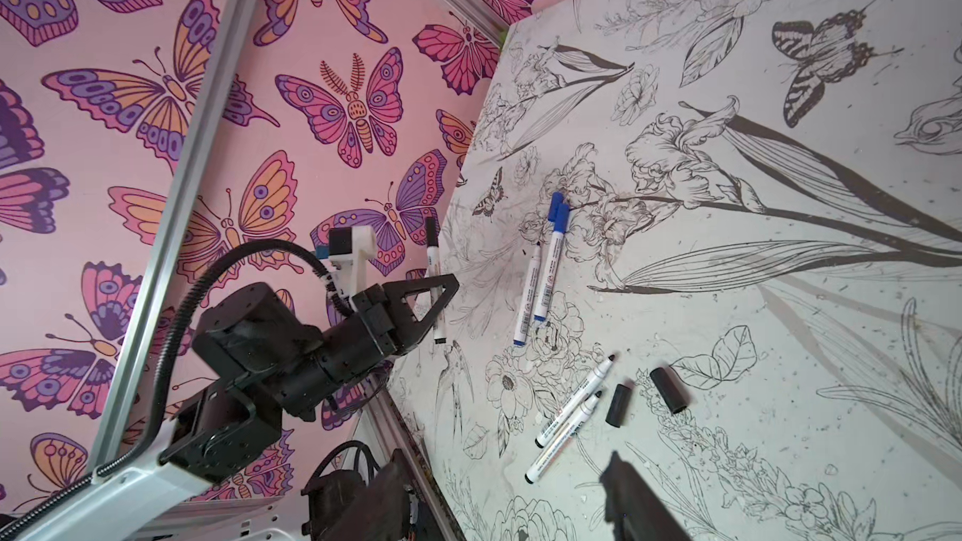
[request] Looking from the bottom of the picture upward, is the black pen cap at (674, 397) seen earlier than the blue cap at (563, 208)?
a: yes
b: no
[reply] a
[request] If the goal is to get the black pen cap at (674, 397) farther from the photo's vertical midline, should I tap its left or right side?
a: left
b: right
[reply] a
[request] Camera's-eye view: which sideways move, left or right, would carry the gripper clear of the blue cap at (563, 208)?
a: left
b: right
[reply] a
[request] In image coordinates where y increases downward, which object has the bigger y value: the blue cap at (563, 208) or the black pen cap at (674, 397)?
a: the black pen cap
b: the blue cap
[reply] a
